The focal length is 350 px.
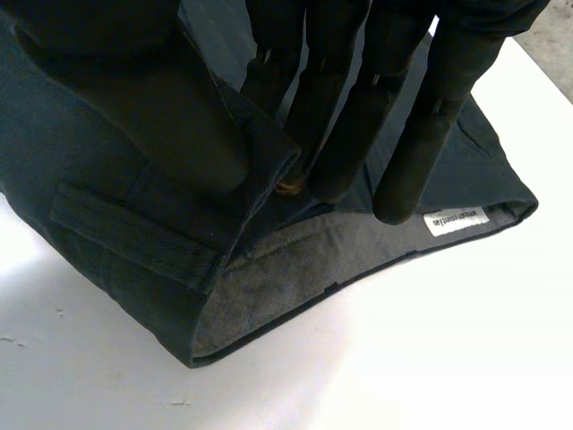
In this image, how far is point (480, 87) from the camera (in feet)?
1.567

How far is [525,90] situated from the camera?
1.692ft

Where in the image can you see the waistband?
(260, 296)

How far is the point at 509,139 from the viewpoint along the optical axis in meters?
0.444

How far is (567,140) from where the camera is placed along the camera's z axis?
1.623 ft
